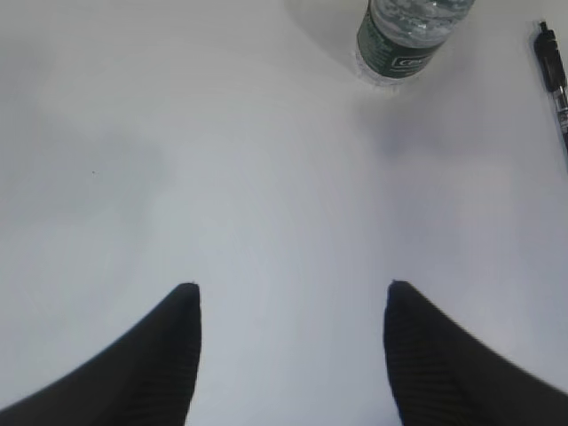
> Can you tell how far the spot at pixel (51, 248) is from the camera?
0.364 m.
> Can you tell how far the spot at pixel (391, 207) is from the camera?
0.359 m.
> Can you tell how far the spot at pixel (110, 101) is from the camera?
0.373 m.
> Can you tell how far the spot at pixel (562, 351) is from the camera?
0.346 m.
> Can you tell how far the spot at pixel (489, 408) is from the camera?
0.065 m.
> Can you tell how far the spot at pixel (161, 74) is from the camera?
0.373 m.
